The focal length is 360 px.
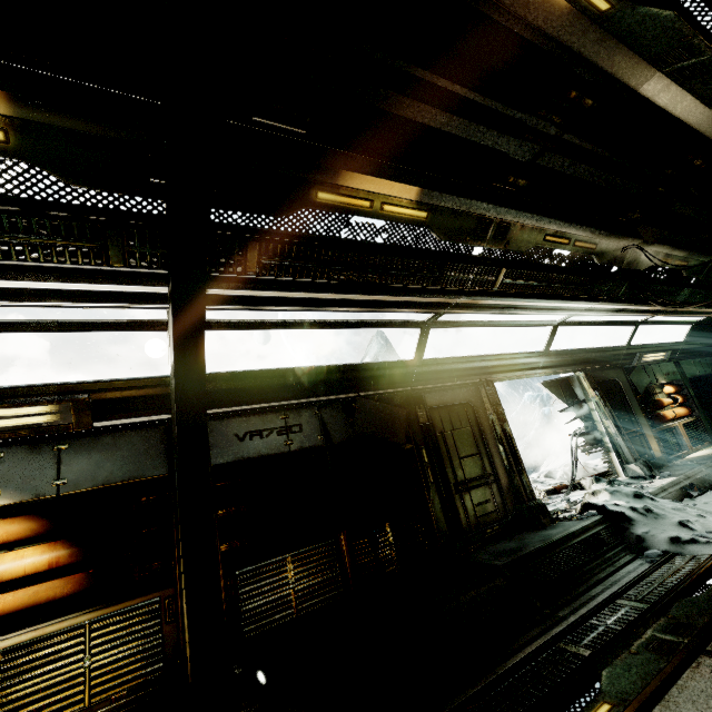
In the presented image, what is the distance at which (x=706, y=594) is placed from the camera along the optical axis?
12.3ft

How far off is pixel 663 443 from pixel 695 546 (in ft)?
19.4

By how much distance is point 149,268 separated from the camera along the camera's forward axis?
315 centimetres

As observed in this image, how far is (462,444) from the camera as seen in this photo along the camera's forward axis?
6449 millimetres

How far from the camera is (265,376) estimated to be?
4863 millimetres

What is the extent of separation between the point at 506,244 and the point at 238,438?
452 centimetres

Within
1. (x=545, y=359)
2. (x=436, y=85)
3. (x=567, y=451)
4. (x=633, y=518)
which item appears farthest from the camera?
(x=567, y=451)

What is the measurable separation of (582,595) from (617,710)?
6.96 ft

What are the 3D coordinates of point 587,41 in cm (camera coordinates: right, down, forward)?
(176, -238, 270)

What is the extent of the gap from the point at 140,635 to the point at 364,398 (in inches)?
153

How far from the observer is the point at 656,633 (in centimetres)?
331

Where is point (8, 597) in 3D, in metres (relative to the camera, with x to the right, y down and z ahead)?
(-3.34, 2.32, 3.42)

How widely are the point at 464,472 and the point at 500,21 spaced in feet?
19.2

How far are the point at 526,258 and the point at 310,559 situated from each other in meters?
5.25

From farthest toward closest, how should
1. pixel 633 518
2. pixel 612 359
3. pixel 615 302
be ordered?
pixel 612 359, pixel 615 302, pixel 633 518

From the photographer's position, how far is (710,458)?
8.62m

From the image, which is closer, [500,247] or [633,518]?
[500,247]

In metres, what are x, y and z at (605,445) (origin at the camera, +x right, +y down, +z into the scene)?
(6.02, 2.16, 8.58)

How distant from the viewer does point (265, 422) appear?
5004 mm

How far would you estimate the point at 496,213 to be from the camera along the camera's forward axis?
451 centimetres

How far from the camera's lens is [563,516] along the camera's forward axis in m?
6.47

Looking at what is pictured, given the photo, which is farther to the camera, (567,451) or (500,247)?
(567,451)

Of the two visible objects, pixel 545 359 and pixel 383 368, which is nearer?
pixel 383 368
